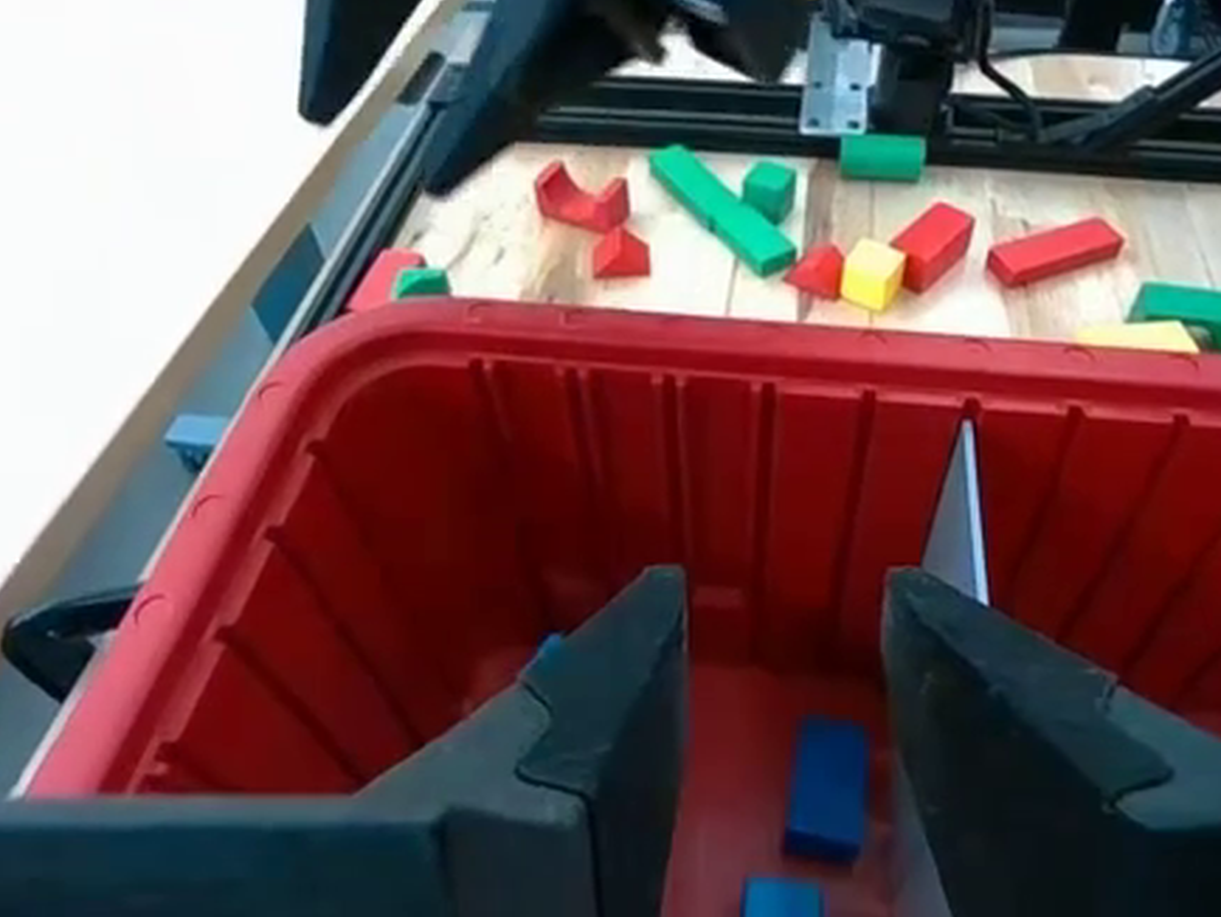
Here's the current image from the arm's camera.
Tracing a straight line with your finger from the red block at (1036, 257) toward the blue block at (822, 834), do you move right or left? left
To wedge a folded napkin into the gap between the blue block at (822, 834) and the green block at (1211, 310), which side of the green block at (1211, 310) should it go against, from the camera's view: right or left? left
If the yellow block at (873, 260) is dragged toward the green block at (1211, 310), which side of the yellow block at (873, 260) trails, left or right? left
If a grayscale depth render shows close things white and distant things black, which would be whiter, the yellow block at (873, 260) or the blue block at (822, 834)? the blue block
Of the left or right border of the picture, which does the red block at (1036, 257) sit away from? left
